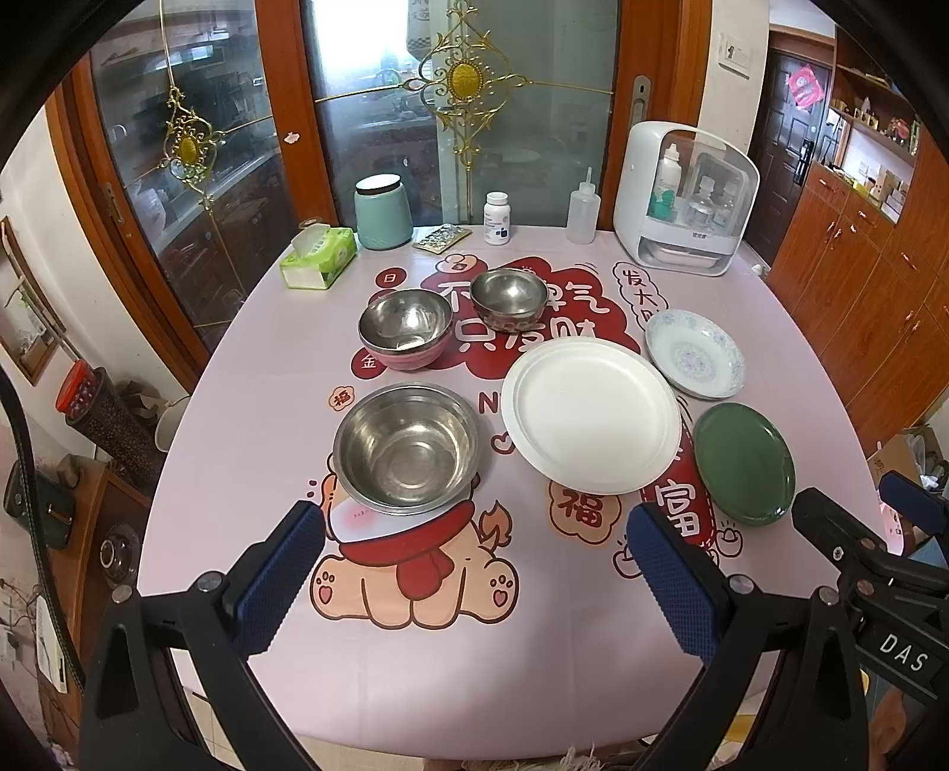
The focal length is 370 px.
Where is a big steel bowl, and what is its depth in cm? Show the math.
Position in the image: (407, 448)
Opposite edges: (334, 459), (478, 437)
Size in the image = √((478 - 334)² + (459 - 437)²) = 146 px
True size ≈ 14.9 cm
Distance from the camera = focal length · true size / size in the image = 370 · 14.9 / 146 = 37.8 cm
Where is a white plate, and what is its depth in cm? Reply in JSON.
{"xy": [588, 410], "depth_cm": 43.7}
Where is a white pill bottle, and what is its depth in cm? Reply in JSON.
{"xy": [496, 210], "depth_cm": 61.3}
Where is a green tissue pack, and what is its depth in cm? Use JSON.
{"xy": [324, 250], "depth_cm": 58.8}
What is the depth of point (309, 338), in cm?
52.7
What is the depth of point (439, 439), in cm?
41.2
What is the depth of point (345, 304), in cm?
57.4
